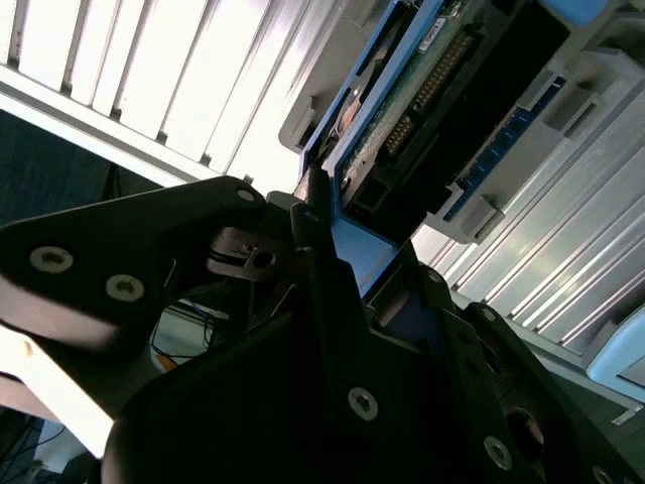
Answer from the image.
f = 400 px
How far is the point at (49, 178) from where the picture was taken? 48.8 inches.
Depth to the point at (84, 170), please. 48.0 inches.
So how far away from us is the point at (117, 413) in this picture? 2.5 inches.
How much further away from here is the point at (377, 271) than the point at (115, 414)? 3.0 inches.
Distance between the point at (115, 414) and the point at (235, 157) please 11.9 inches.
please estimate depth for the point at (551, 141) 13.0 inches.
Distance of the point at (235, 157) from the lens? 13.7 inches.
